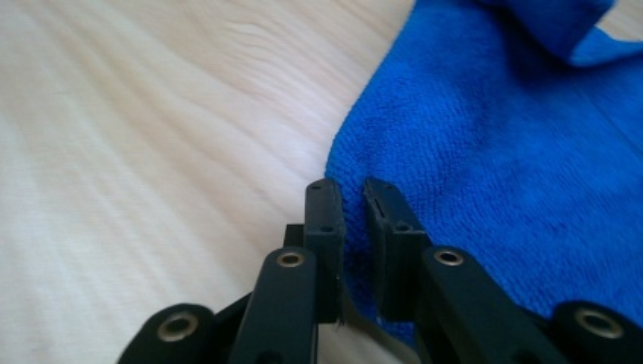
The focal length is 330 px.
What's the depth to the blue cloth seen at [492, 152] in mm? Format: JSON

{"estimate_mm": 132}

how far away is the spot at pixel [187, 37] from the camera in this shot
(in mm) Format: JSON

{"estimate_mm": 155}

please estimate depth for the spot at pixel [317, 255]
(in mm) Format: JSON

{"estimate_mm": 72}

How far is the spot at pixel [179, 149] from where the picture was taken in mm? Format: JSON

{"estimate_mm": 126}

